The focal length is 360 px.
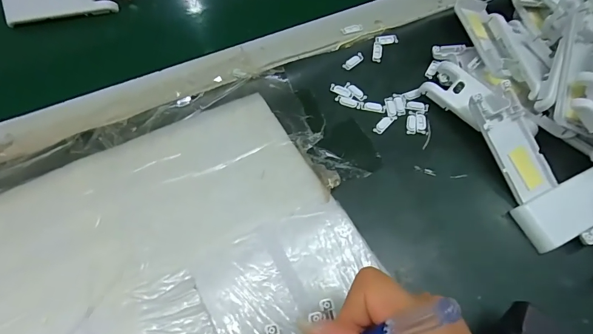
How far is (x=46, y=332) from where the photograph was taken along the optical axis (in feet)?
0.76

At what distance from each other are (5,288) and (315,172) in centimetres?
23.1

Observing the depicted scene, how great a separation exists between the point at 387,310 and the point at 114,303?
180 mm

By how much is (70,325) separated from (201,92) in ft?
0.66

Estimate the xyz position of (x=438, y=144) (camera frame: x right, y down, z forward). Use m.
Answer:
(0.125, -0.020, 0.317)

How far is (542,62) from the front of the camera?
1.041 feet

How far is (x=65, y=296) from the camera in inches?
9.48

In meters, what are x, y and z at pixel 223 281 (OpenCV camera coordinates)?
(-0.052, 0.081, 0.253)

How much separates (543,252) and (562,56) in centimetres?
16.2

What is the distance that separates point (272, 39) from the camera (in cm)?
35.7

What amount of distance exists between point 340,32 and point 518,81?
0.563 ft

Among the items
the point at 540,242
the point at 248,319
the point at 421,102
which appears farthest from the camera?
the point at 421,102

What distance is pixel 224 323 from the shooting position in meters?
0.24

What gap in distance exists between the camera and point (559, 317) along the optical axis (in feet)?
0.86

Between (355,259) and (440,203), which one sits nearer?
(355,259)

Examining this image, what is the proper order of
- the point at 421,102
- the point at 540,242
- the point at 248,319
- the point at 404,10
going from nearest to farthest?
the point at 248,319 < the point at 540,242 < the point at 421,102 < the point at 404,10

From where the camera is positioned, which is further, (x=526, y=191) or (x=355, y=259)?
(x=526, y=191)

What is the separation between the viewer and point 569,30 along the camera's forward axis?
299 millimetres

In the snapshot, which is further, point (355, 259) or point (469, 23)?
point (469, 23)

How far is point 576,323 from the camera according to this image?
0.26m

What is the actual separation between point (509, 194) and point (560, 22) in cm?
15.9

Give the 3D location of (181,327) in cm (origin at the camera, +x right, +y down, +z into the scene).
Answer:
(-7.7, 10.8, 24.0)

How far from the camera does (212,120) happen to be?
1.011 ft
